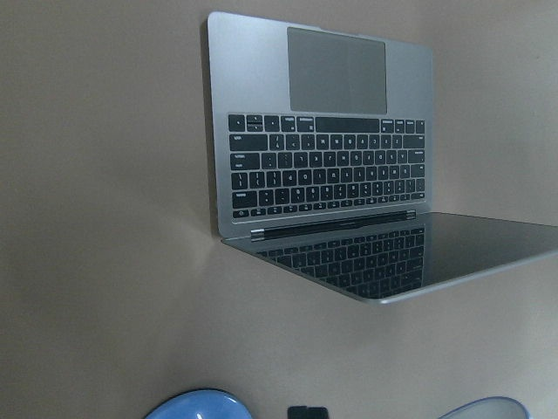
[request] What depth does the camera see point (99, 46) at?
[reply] Around 12.9 inches.
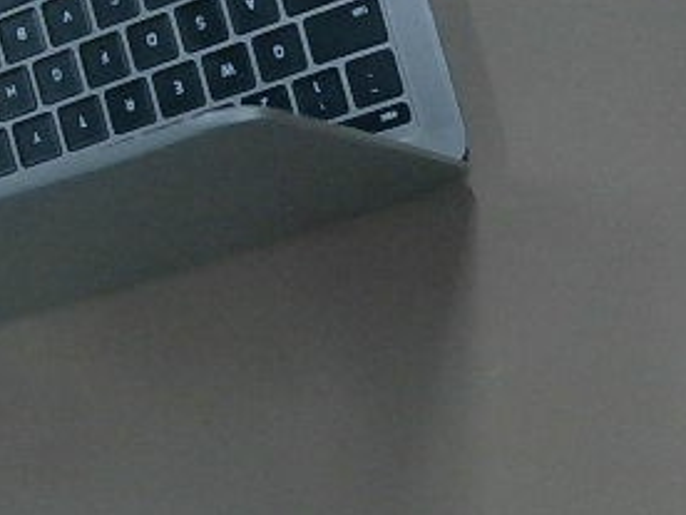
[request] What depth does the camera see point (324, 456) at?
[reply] Around 15.4 inches.
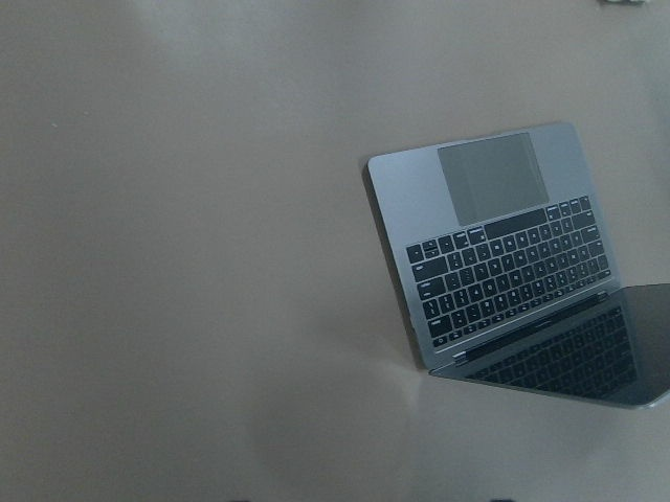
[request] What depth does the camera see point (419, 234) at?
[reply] Around 18.7 inches.
